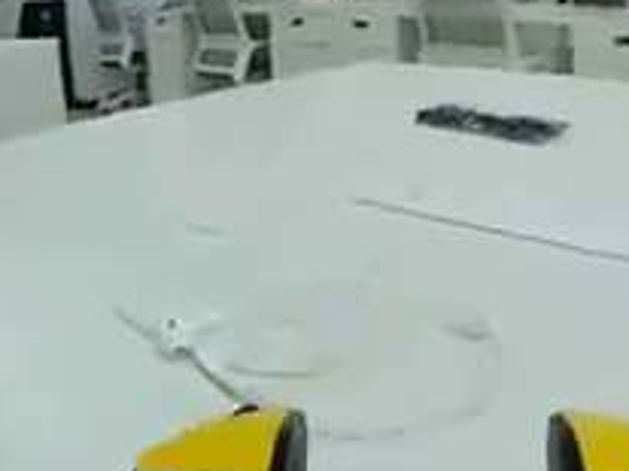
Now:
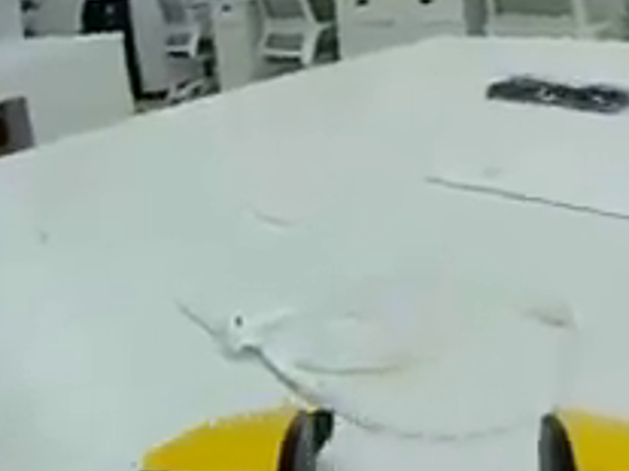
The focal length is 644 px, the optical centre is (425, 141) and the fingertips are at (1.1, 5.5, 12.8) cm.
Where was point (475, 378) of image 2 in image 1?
[398, 384]
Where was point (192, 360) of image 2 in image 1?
[128, 361]
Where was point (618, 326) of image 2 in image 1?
[537, 343]
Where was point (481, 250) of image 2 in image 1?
[405, 268]
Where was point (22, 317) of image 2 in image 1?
out of view
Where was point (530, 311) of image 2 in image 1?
[450, 325]
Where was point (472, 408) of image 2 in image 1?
[393, 412]
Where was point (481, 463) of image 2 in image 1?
[414, 464]
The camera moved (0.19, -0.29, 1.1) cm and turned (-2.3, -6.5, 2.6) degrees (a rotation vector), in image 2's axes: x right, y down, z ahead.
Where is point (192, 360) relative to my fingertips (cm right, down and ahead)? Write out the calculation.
Match in image 1: (128, 361)
Lens distortion: too large to triangulate
Estimated depth ≈ 23.4 cm
Right of the camera ≈ -9.3 cm
Down from the camera ≈ 8.7 cm
From the fingertips = (right, down, depth) − fingertips = (-9.3, 8.7, 23.4) − (1.1, 5.5, 12.8) = (-10.4, 3.2, 10.6) cm
Between the fingers? no
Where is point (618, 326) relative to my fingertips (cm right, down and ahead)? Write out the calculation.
Match in image 1: (537, 343)
Lens distortion: too large to triangulate
Estimated depth ≈ 23.7 cm
Right of the camera ≈ 7.5 cm
Down from the camera ≈ 7.3 cm
From the fingertips = (right, down, depth) − fingertips = (7.5, 7.3, 23.7) − (1.1, 5.5, 12.8) = (6.4, 1.8, 10.9) cm
Between the fingers? no
